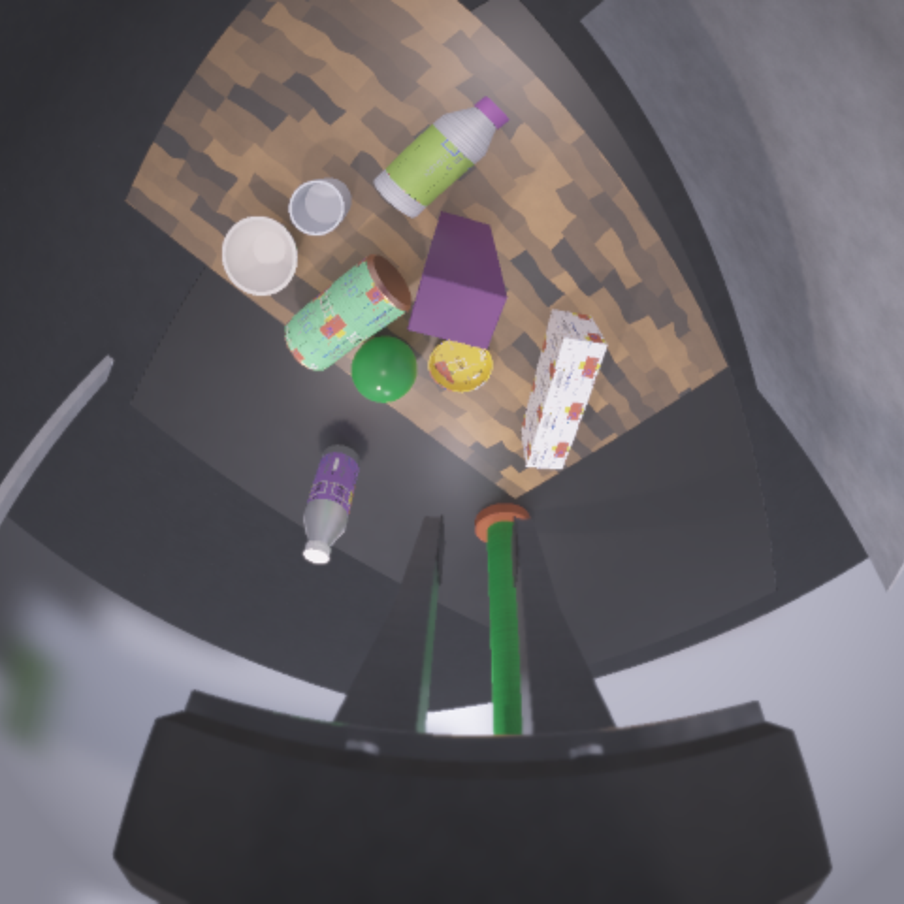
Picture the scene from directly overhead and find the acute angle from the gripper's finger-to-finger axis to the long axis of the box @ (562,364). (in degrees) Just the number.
83
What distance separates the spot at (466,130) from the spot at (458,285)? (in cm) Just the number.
16.5
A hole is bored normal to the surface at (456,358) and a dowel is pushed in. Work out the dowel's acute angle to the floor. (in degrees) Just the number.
90
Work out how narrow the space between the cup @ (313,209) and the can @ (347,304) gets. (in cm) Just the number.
4.1
